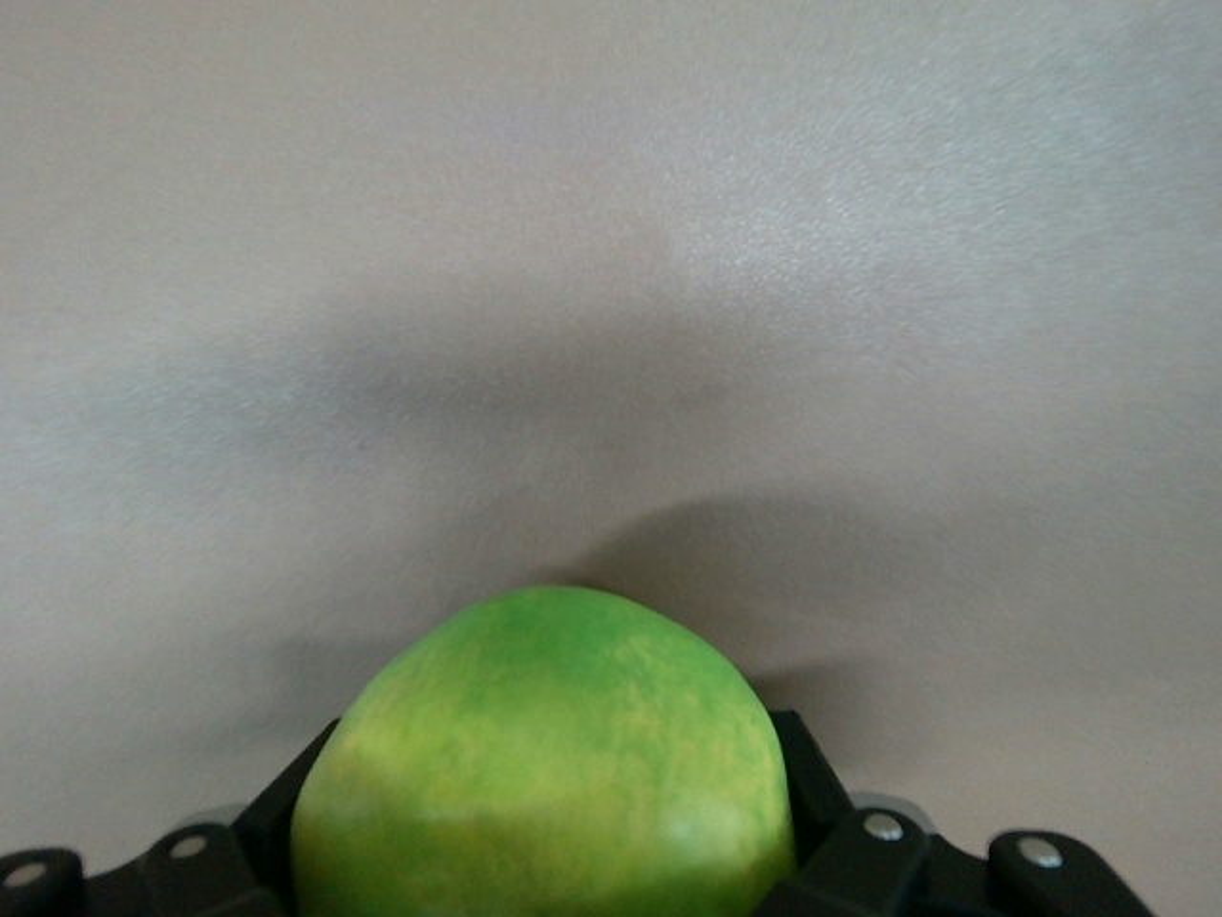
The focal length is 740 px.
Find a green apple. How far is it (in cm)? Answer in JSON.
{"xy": [562, 755], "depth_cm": 10.2}
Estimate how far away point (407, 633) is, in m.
0.18
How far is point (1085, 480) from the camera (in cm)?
15.4
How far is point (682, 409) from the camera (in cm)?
16.0
